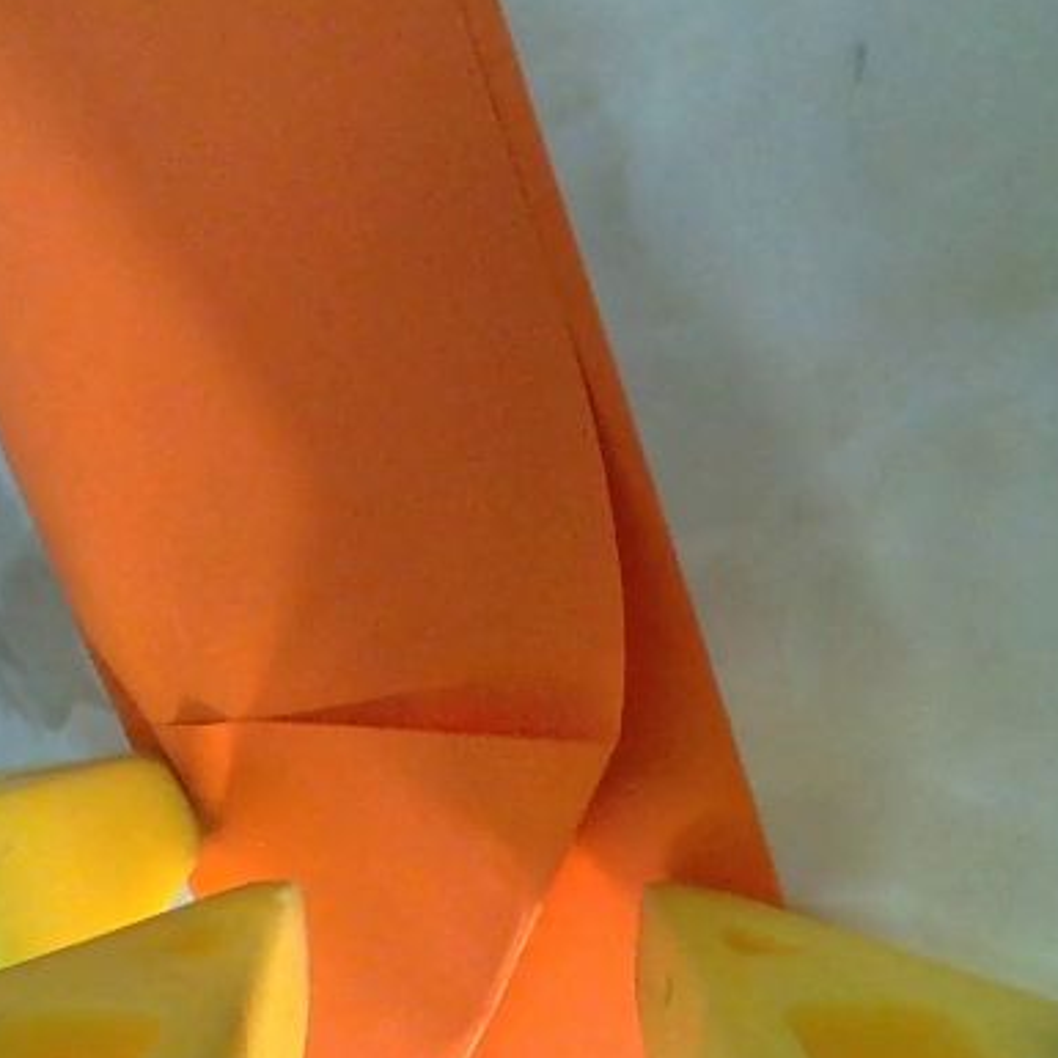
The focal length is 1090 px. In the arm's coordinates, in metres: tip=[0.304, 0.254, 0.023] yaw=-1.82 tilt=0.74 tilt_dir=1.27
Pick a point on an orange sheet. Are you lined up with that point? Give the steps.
Orange sheet: at (196, 111)
Spot straight below the gripper: (556, 868)
Error right in the image: about -0.044 m
Error up in the image: about 0.065 m
Image right, in the arm's axes = (cos(yaw), sin(yaw)) = (cos(-1.82), sin(-1.82)) = (-0.247, -0.969)
Image up, in the arm's axes = (-sin(yaw), cos(yaw)) = (0.969, -0.247)
Move = error right * image right + error up * image up = -0.044 * (-0.247, -0.969) + 0.065 * (0.969, -0.247) = (0.074, 0.027) m
Target = tip + move = (0.304, 0.254) + (0.074, 0.027) = (0.378, 0.281) m
Distance to move = sqrt(0.074^2 + 0.027^2) = 0.079 m
Lined up (within 0.02 m)? 0.079 >= 0.02, so no
